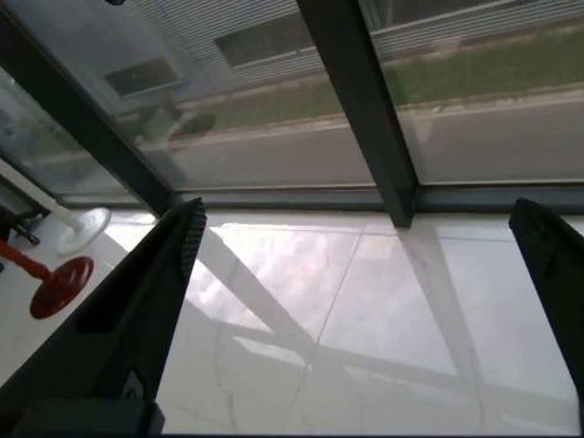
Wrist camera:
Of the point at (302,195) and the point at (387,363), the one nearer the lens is the point at (387,363).
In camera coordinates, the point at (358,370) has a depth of 128 cm.
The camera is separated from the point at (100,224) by 275 cm.
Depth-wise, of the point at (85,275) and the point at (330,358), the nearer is the point at (330,358).
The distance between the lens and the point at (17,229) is 329 cm.
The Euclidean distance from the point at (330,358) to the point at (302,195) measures 84 cm.
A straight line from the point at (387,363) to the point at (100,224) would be 222 cm long.
